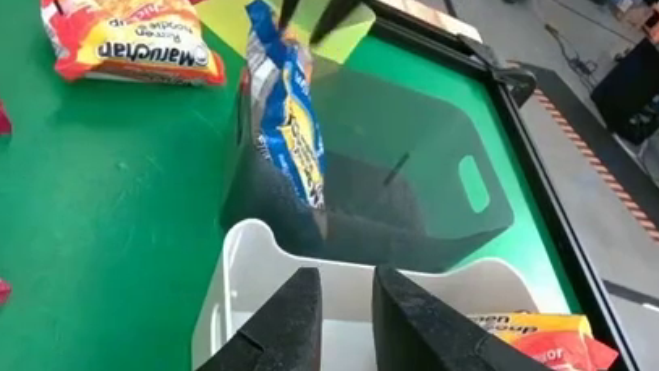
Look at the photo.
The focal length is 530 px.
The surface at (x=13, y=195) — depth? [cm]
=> 29.9
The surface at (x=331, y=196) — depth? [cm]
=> 42.6
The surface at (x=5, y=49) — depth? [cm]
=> 37.5
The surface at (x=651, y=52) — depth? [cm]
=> 330.1
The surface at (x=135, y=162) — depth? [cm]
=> 35.8
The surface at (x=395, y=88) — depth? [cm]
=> 42.8
